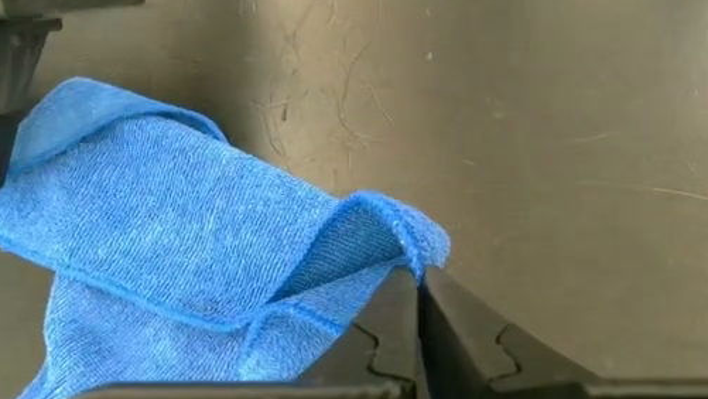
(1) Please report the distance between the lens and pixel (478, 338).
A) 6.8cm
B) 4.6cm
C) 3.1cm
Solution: A
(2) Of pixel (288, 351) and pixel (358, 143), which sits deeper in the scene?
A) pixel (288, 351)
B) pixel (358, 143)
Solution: B
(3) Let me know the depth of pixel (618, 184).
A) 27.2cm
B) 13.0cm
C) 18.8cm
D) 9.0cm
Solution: C
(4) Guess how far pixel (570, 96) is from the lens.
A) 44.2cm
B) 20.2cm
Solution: B
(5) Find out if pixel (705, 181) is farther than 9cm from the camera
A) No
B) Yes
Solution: B
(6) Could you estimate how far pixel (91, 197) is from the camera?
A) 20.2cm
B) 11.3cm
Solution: A
